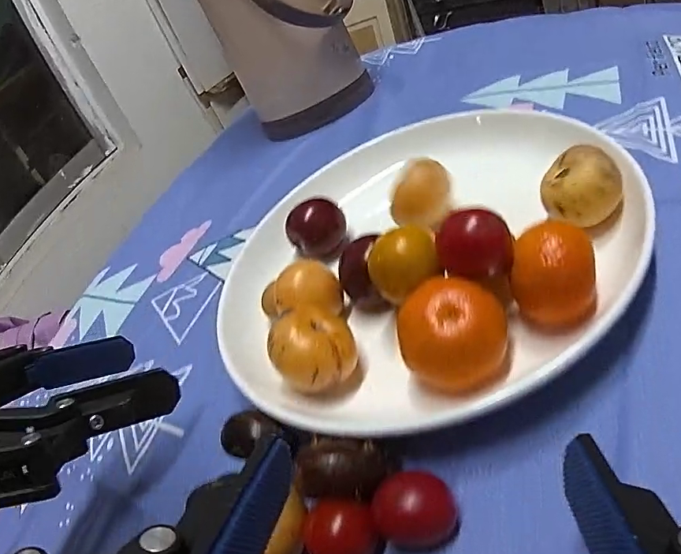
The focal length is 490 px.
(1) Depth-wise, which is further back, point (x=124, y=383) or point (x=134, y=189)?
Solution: point (x=134, y=189)
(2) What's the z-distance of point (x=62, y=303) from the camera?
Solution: roughly 125.3 cm
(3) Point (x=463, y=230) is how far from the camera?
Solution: roughly 19.7 cm
